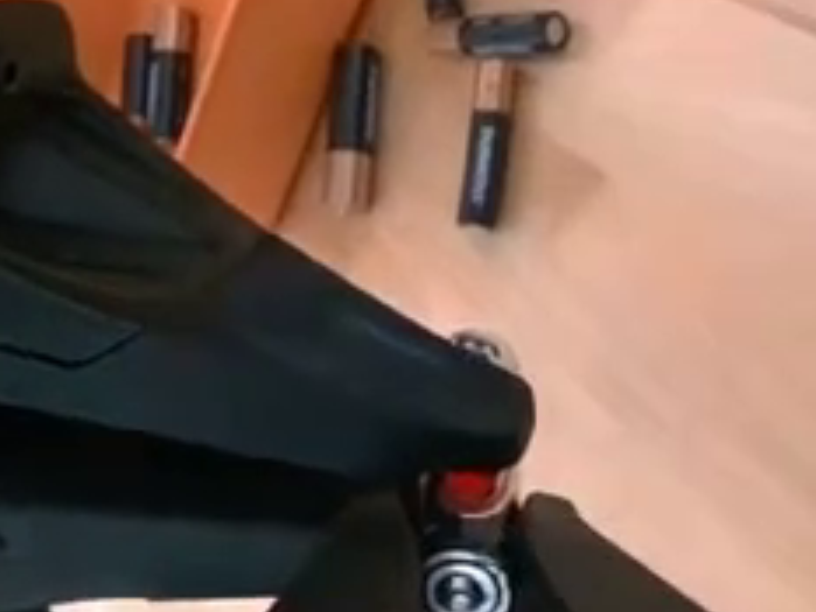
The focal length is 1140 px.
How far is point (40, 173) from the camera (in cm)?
12.7
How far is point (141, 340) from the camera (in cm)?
10.4
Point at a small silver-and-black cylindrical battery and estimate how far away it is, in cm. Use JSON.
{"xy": [495, 75], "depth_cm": 28.7}
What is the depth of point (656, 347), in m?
0.252
